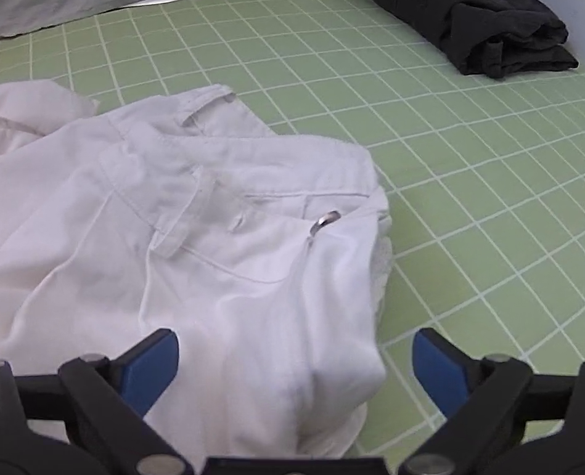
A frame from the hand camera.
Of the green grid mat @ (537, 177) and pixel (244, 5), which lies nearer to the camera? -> Comparing the green grid mat @ (537, 177) with pixel (244, 5), the nearer to the camera is the green grid mat @ (537, 177).
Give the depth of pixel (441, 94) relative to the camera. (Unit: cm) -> Measured from the camera, pixel (441, 94) is 40.5 centimetres away.
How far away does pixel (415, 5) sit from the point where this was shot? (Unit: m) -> In this image, the depth of pixel (415, 5) is roughly 0.460 metres.
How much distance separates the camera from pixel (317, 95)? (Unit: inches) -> The range from the camera to pixel (317, 95) is 14.8 inches.
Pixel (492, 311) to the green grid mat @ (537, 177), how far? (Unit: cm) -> The distance separating pixel (492, 311) and the green grid mat @ (537, 177) is roughly 15.7 centimetres.
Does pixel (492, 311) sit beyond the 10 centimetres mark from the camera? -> Yes
